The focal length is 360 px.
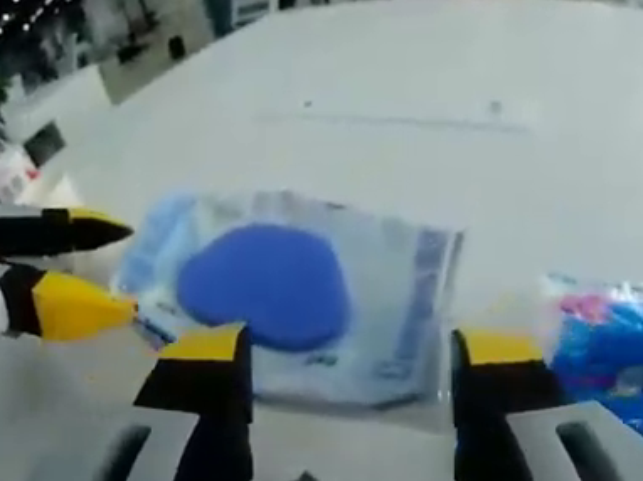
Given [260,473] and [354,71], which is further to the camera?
[354,71]

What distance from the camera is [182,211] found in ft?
0.817

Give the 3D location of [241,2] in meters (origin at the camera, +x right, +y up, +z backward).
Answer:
(-0.672, 1.830, -2.304)

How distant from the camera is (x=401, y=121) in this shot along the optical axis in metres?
0.299

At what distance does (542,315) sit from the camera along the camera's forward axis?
5.86 inches

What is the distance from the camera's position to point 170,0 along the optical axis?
3.900 metres

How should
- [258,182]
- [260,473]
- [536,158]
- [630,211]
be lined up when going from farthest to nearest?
1. [258,182]
2. [536,158]
3. [630,211]
4. [260,473]

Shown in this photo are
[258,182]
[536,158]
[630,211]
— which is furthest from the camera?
[258,182]

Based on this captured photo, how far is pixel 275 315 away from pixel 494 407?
0.131 metres

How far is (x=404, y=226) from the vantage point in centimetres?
19.7

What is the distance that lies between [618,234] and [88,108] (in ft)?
7.131

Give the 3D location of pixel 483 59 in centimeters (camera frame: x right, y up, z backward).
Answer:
(19.4, 21.0, -35.3)

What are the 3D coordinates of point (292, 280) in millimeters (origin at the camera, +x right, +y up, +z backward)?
(-16, -22, -194)

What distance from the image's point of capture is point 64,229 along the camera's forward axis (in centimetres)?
19.4

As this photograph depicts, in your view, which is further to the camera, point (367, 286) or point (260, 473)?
point (367, 286)

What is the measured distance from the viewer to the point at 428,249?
180 mm

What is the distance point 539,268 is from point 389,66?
32.7cm

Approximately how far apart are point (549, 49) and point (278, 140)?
1.189 feet

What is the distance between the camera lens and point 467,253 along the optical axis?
0.619 ft

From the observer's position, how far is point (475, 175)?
228 mm

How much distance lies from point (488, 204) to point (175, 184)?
0.275 metres

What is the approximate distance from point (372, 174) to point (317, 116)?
122mm

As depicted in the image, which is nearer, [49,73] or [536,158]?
[536,158]
